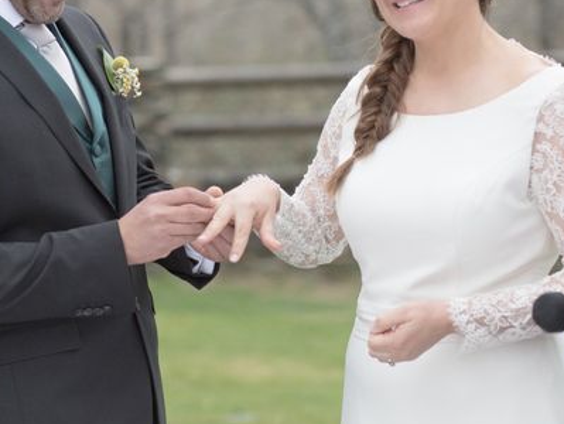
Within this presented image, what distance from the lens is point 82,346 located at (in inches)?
131

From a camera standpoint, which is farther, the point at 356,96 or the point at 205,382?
the point at 205,382

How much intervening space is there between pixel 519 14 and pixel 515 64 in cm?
1800

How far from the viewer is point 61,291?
317 centimetres

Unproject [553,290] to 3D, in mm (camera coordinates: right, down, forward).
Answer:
(547, 158, 3205)

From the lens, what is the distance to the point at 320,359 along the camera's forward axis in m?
10.5

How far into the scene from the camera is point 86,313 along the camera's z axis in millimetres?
3221

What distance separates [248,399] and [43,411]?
20.4ft

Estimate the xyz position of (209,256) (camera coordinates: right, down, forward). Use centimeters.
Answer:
(-16, 10, 351)

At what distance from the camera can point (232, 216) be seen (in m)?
3.47

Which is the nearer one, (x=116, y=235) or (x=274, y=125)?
(x=116, y=235)

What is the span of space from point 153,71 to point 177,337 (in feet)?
11.9

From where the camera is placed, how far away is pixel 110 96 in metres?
3.55

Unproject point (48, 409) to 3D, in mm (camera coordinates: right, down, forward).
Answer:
(-478, 404, 3264)

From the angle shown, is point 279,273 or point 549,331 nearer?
point 549,331

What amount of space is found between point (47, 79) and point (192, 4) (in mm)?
22525

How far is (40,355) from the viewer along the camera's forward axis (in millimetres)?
3269

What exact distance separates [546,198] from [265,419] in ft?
18.9

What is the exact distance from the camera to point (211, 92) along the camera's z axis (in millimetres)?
14888

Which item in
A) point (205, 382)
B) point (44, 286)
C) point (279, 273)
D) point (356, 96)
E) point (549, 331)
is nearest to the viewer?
point (549, 331)

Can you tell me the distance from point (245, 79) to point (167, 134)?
3.18 feet

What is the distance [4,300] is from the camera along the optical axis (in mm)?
3119

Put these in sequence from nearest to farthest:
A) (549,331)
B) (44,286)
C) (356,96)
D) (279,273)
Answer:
(549,331) → (44,286) → (356,96) → (279,273)
